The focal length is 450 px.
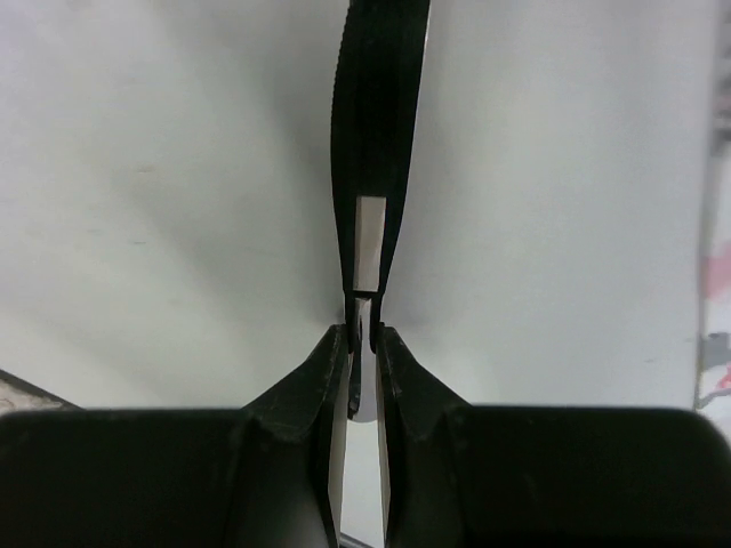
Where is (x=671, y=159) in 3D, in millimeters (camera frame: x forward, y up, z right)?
(114, 29, 79)

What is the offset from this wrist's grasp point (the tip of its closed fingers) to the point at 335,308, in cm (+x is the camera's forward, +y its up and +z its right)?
(0.1, 0.9, -0.9)

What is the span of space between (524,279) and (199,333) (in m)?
0.111

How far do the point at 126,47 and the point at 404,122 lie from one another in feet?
0.190

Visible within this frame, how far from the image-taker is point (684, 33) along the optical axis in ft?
0.300

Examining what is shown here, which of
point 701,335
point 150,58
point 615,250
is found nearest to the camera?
point 150,58

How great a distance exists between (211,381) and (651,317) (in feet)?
0.554

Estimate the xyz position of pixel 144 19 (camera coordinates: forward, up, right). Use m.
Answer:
(0.085, 0.048, -0.041)

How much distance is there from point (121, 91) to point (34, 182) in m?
0.037

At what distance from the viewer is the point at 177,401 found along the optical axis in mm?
188

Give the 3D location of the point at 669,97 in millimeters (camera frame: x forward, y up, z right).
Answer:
(101, 40, 70)

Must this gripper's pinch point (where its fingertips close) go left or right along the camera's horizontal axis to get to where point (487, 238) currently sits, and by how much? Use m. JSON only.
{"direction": "right", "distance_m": 0.036}

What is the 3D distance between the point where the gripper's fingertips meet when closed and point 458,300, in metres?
0.034

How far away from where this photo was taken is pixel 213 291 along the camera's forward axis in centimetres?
14.1

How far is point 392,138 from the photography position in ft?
0.317

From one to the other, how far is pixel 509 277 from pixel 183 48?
0.110 meters

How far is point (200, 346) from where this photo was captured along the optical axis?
6.35 inches

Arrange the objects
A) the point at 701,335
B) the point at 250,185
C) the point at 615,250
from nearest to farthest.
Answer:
the point at 250,185, the point at 615,250, the point at 701,335

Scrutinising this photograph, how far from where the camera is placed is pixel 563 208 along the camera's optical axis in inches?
4.87

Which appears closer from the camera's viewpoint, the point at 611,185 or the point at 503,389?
the point at 611,185

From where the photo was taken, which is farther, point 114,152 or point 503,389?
point 503,389

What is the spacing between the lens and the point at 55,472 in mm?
31

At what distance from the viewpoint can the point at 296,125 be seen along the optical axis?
0.102 metres

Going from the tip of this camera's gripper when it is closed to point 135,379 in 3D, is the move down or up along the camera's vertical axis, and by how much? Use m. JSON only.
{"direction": "down", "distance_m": 0.021}

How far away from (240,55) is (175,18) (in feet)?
0.043

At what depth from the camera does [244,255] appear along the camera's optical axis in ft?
0.429

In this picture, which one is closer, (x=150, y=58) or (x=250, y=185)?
(x=150, y=58)
